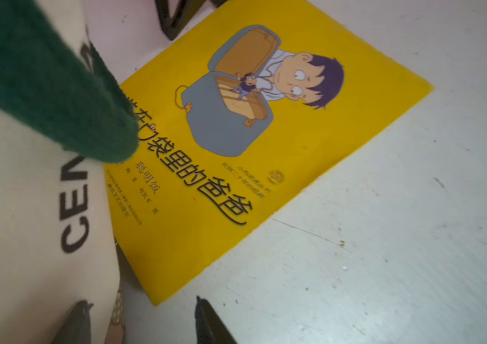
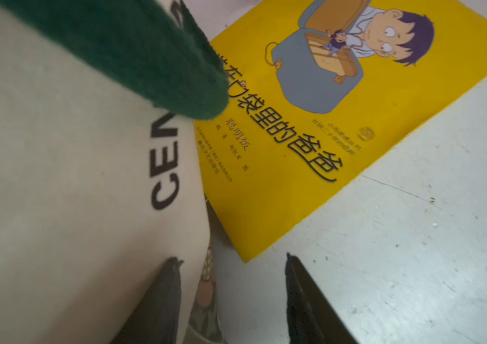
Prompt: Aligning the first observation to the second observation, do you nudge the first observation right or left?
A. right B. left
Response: A

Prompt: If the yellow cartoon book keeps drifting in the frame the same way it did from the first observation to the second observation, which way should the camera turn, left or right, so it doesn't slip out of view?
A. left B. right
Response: B

